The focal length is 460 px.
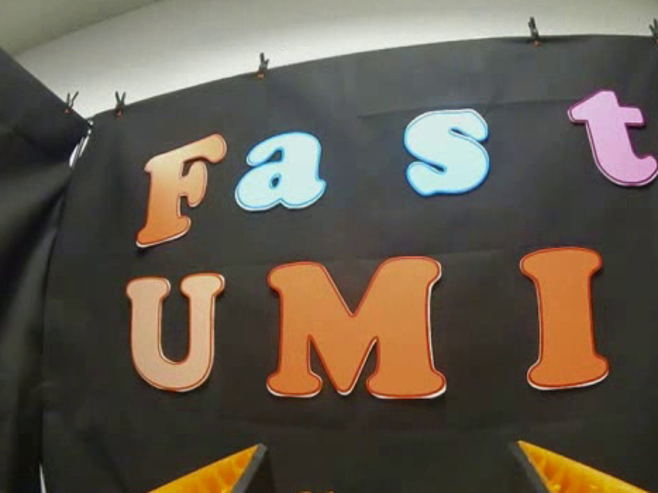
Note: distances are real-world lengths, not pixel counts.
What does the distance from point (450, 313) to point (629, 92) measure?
2.378 ft

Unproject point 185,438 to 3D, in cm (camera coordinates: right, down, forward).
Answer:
(-30.1, 43.5, 82.4)

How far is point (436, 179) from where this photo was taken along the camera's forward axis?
868mm

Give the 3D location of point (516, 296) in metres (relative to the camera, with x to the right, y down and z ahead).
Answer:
(0.319, 0.098, 0.740)

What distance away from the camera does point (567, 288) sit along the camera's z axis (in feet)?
2.360

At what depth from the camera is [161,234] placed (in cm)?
102.5

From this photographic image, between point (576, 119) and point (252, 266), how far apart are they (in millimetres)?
761

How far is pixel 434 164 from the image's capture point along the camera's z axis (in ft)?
2.893

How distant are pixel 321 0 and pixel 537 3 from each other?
0.953 meters

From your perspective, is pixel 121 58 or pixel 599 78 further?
pixel 121 58

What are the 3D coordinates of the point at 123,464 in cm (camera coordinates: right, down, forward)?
(-47.2, 53.6, 83.9)

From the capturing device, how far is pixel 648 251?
699 millimetres

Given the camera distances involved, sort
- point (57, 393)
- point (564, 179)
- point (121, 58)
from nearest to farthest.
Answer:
point (564, 179), point (57, 393), point (121, 58)

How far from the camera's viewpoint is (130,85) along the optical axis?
1815 millimetres

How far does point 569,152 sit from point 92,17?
2576 millimetres

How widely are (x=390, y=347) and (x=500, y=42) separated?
0.866 m

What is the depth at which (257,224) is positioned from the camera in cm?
95.3

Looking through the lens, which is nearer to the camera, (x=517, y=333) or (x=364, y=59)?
(x=517, y=333)

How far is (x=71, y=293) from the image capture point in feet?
3.416

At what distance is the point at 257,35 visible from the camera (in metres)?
1.771

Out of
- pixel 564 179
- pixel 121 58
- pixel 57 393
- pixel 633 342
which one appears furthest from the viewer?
pixel 121 58

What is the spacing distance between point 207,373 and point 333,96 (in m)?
0.760

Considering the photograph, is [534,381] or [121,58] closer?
[534,381]
